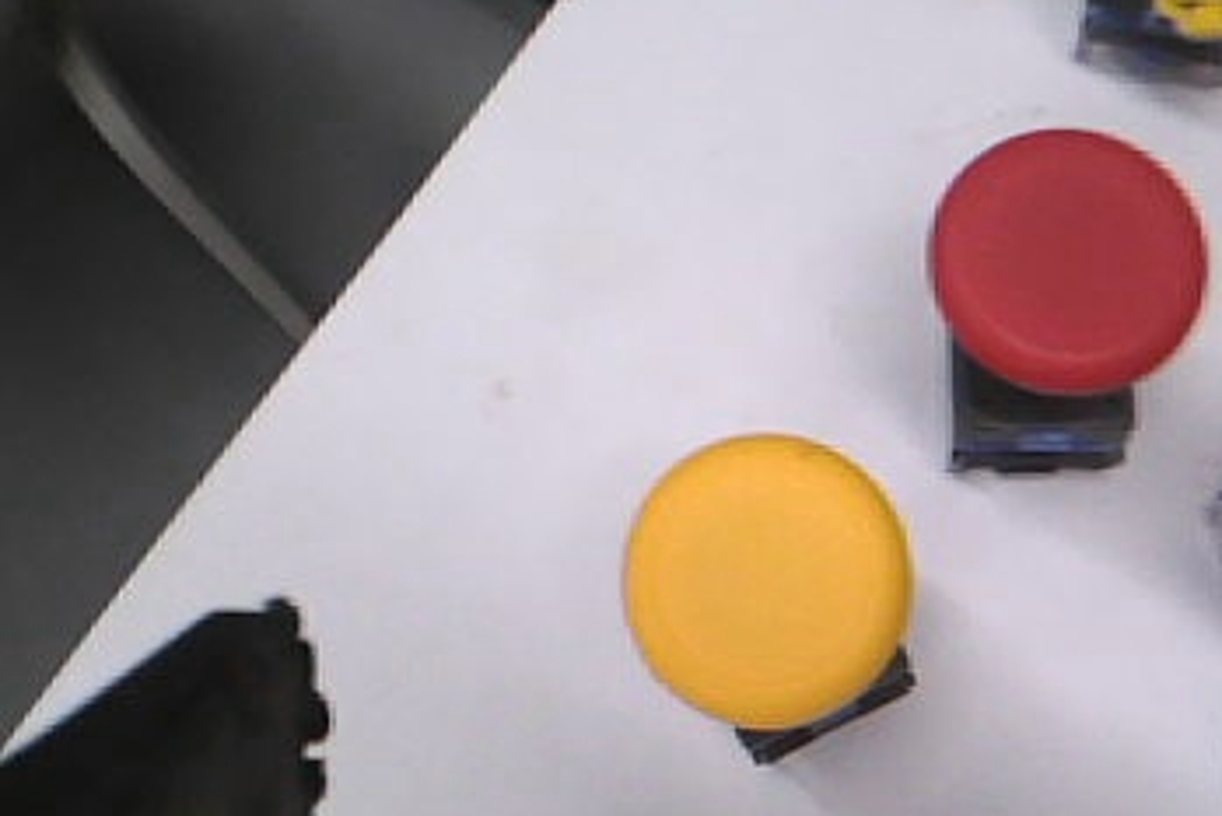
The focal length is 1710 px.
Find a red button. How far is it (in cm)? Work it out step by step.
Position in the image: (1069, 243)
Edge pixels: (933, 262), (1206, 262)
Size in pixels = 1206 - 933 = 273 px
Real size ≈ 3.7 cm
Distance = focal length * real size / size in pixels = 1710 * 3.7 / 273 = 23.2 cm
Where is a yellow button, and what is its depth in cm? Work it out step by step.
Position in the image: (772, 579)
Edge pixels: (768, 436), (768, 726)
Size in pixels = 726 - 436 = 290 px
Real size ≈ 3.8 cm
Distance = focal length * real size / size in pixels = 1710 * 3.8 / 290 = 22.4 cm
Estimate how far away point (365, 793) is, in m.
0.292
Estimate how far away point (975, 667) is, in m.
0.294
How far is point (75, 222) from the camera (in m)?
1.129
